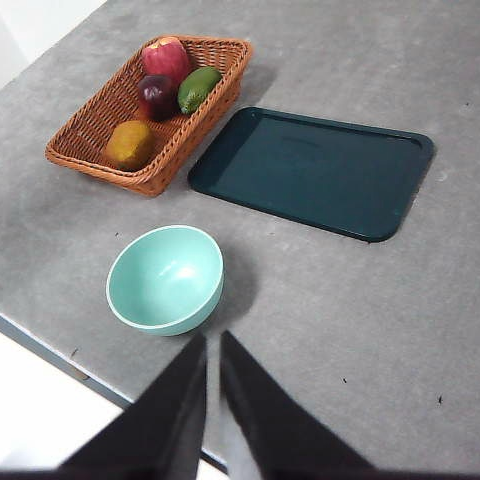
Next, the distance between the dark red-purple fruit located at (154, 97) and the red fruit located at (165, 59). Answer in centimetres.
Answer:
approx. 7.2 cm
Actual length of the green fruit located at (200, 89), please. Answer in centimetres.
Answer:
approx. 7.5 cm
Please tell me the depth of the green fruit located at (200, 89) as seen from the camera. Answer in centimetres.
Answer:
approx. 61.6 cm
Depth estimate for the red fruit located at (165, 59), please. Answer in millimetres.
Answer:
approx. 661 mm
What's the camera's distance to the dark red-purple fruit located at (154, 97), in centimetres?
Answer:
approx. 63.1 cm
